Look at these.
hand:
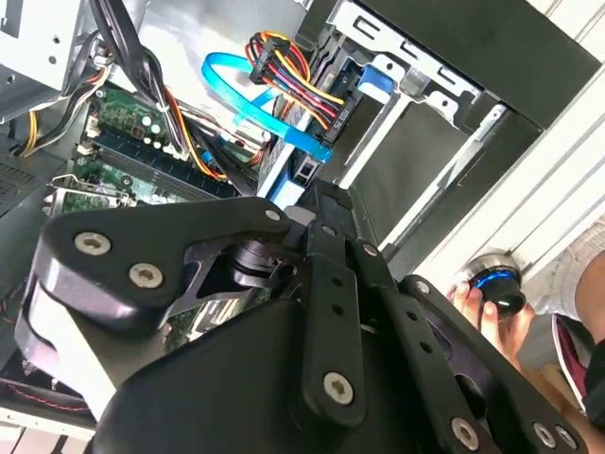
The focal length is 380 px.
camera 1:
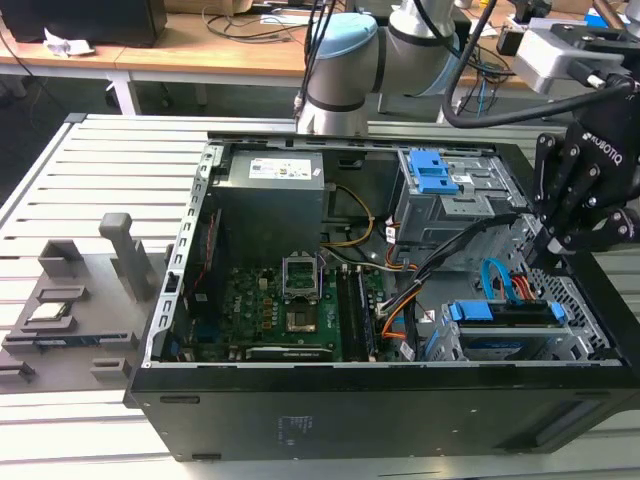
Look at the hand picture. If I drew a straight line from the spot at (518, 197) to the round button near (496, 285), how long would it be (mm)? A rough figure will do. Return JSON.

{"value_mm": 104}

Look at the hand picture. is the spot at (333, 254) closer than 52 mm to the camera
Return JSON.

{"value": false}

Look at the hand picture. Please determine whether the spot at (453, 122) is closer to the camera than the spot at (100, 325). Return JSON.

{"value": false}

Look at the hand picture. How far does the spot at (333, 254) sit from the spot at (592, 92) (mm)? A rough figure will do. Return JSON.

{"value_mm": 384}

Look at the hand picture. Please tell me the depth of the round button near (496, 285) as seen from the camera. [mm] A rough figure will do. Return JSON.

{"value_mm": 435}

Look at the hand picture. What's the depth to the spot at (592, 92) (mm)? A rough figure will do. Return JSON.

{"value_mm": 353}

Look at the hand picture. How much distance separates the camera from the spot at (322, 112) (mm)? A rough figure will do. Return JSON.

{"value_mm": 197}

